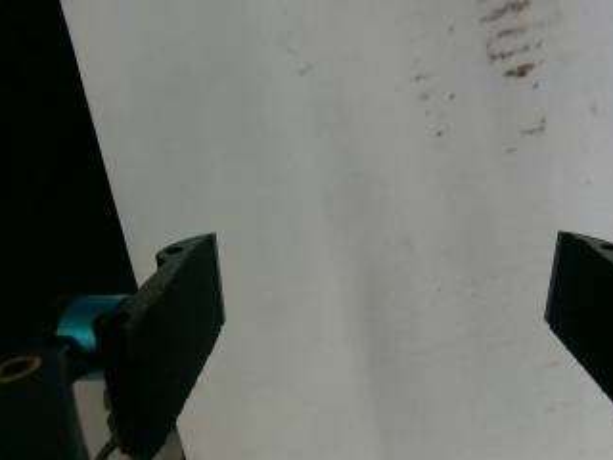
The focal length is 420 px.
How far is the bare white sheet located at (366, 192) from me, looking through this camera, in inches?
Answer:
approx. 9.1 inches
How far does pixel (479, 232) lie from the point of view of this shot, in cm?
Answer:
approx. 22.7 centimeters
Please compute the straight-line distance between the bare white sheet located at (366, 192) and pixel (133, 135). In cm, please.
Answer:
approx. 13.4 centimeters
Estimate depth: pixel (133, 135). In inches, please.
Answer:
approx. 9.5 inches
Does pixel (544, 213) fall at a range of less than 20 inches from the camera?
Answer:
yes
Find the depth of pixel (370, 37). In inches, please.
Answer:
approx. 8.9 inches
